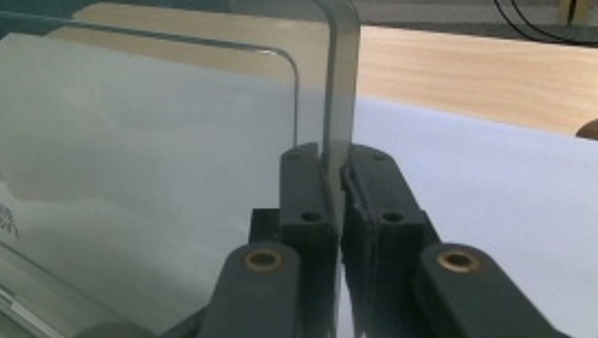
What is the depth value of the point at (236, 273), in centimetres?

6.5 centimetres or so.

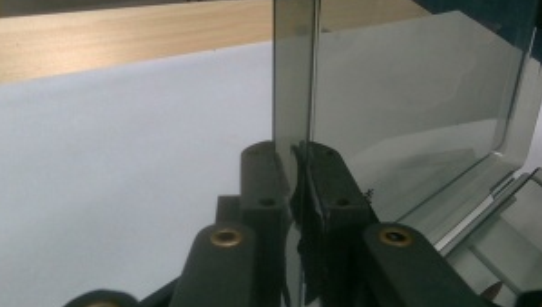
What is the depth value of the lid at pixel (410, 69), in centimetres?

17.2 centimetres or so.

